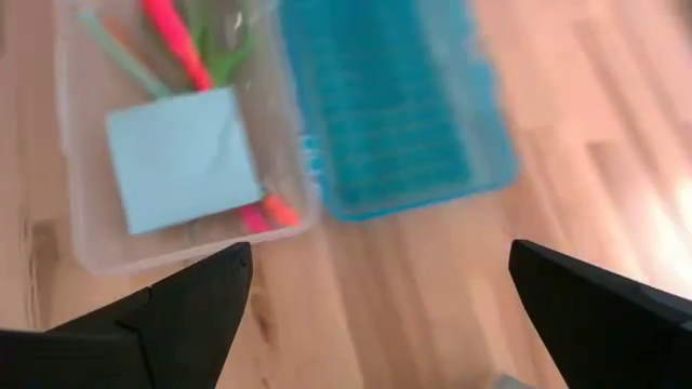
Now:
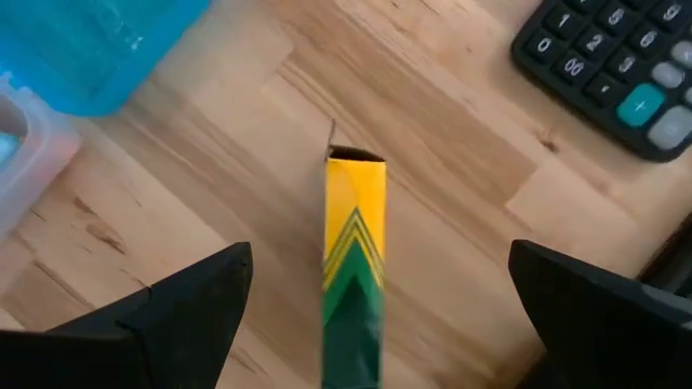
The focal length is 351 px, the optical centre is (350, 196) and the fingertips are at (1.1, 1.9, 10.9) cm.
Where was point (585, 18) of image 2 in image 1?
out of view
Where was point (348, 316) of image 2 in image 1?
out of view
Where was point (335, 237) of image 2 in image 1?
out of view
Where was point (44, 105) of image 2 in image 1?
[319, 191]
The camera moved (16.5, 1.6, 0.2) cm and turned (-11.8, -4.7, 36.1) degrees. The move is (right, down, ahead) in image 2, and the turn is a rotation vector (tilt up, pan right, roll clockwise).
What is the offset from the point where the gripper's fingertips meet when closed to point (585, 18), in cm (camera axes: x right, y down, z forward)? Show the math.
Match in image 1: out of view, so can't triangulate
Depth ~ 21.7 cm
Right of the camera ~ 14.7 cm
Down from the camera ~ -11.1 cm
From the fingertips = (right, down, depth) - fingertips = (14.7, -11.1, 21.7) - (1.1, 1.9, 10.9) = (13.6, -13.0, 10.8) cm
Would closing now pinch that exact spot? no
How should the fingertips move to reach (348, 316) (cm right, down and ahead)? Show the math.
Match in image 1: out of view, so can't triangulate
Depth ~ 15.0 cm
Right of the camera = (x - centre x) * depth / focal length = (348 - 350) * 15.0 / 351 = -0.1 cm
Down from the camera = (y - centre y) * depth / focal length = (316 - 196) * 15.0 / 351 = 5.1 cm
From the fingertips = (right, down, depth) - fingertips = (-0.1, 5.1, 15.0) - (1.1, 1.9, 10.9) = (-1.2, 3.2, 4.1) cm
Would closing now pinch that exact spot? no
